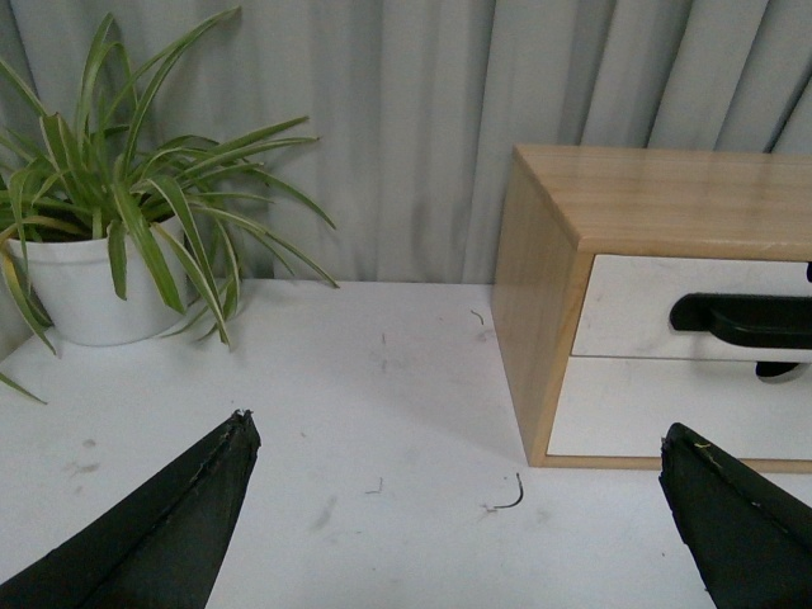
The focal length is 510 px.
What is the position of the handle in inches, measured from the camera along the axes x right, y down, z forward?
8.6, 0.2, 12.8
